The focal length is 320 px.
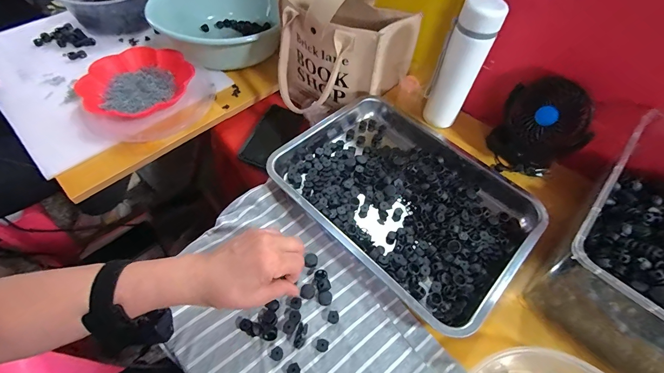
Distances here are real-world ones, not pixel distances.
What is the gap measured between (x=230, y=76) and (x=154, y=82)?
150 mm

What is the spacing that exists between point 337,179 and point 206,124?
309 millimetres

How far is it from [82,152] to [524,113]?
74.9 cm

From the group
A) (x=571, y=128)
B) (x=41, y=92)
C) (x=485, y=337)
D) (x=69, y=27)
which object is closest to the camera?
(x=485, y=337)

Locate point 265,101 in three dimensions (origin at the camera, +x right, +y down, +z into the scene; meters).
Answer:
(-0.145, -0.185, 0.712)

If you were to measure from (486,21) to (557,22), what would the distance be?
127 millimetres

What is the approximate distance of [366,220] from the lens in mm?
474

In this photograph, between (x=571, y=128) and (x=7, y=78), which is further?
(x=7, y=78)

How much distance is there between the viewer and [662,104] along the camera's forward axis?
1.488 ft

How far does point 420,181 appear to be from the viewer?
19.43 inches

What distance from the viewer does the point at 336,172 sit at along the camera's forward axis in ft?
1.66

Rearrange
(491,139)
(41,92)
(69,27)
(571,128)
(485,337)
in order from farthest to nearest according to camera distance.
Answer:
(69,27), (41,92), (491,139), (571,128), (485,337)

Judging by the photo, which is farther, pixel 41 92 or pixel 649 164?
pixel 41 92

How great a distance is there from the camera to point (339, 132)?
1.822ft

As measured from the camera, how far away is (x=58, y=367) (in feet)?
1.43

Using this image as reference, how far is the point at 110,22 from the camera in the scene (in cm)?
74.9

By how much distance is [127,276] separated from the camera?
318mm

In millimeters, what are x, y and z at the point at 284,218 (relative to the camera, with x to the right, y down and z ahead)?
(-68, 46, 468)

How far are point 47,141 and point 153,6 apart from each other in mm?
372

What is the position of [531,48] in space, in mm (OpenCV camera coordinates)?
(314, -217, 512)

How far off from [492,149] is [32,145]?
80.7cm

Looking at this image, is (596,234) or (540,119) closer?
(596,234)

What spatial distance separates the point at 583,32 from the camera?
18.53 inches
